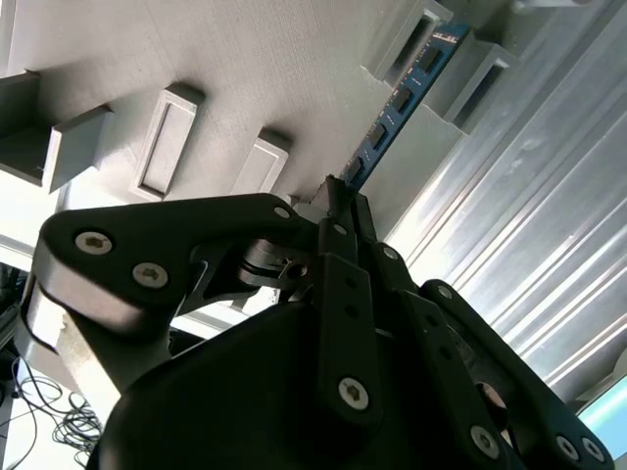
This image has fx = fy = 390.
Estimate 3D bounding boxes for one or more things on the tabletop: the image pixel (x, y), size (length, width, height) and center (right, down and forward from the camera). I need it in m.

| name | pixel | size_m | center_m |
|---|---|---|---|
| gray rectangular block | [73, 144] | [0.030, 0.009, 0.041] | [-0.110, -0.042, 0.180] |

